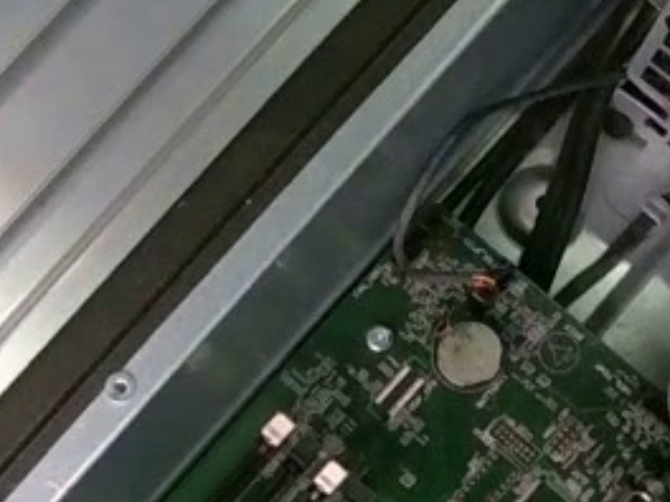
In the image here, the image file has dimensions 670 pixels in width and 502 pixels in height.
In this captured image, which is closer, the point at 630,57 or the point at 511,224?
the point at 630,57

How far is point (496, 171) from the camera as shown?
32.9cm

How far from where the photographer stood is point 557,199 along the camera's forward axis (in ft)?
1.050

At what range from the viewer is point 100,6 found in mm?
364

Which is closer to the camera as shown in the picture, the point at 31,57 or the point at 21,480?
the point at 21,480

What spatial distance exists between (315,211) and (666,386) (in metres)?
0.189

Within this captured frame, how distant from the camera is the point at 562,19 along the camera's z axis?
0.952ft

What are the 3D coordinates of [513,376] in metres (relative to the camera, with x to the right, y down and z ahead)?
(0.055, 0.038, 0.303)

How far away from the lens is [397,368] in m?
0.306

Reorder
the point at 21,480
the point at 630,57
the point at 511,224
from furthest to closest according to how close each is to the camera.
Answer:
the point at 511,224, the point at 630,57, the point at 21,480

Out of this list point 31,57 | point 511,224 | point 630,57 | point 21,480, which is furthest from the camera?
point 31,57

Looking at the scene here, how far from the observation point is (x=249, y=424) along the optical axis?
0.304m

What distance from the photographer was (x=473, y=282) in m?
0.307

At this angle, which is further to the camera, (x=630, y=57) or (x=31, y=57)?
(x=31, y=57)

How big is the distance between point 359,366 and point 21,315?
0.404ft

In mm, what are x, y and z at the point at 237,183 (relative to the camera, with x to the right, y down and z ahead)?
(-16, -11, 165)

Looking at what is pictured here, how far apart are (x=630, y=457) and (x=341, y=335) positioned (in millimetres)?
95

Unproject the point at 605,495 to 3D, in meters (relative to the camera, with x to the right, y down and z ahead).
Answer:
(0.081, 0.073, 0.295)

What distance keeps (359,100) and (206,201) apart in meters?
0.030

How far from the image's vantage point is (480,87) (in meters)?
0.263

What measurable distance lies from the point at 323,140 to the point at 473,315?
15.3cm

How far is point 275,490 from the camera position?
11.66 inches

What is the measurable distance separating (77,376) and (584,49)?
20.8cm
